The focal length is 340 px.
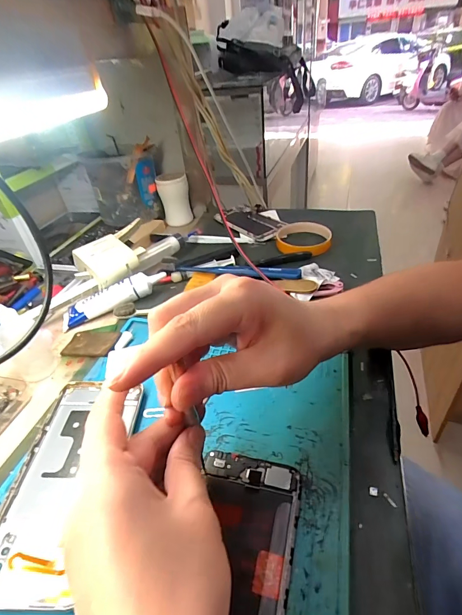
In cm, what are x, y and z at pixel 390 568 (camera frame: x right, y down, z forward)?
(9.3, 15.2, 19.7)

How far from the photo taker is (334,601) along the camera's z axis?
187 mm

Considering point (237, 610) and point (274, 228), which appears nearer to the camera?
point (237, 610)

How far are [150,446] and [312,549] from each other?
11.8 cm

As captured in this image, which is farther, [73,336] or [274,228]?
[274,228]

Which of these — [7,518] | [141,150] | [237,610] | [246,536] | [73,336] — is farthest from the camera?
[141,150]

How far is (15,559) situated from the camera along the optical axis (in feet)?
0.674

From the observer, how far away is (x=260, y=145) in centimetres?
113.0

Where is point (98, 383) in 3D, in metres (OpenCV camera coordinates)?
(-0.124, 0.071, 0.320)

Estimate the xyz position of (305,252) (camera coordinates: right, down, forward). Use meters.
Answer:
(0.105, -0.078, 0.477)

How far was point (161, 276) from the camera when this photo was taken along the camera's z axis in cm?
43.9

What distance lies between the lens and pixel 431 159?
240.2 cm

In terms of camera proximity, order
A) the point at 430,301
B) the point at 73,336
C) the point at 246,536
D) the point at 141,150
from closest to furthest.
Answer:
1. the point at 246,536
2. the point at 430,301
3. the point at 73,336
4. the point at 141,150

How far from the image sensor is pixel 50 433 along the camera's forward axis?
0.283m

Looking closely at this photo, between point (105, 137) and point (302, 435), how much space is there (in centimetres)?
57.0

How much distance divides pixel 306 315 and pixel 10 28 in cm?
44.3

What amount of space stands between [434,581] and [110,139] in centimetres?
78.0

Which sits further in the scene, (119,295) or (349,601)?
(119,295)

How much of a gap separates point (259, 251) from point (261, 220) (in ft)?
0.297

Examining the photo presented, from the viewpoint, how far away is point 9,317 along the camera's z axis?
1.052ft

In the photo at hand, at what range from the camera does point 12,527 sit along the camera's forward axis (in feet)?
0.752

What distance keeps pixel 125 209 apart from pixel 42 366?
31.5 cm

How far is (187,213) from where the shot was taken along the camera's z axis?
0.632m
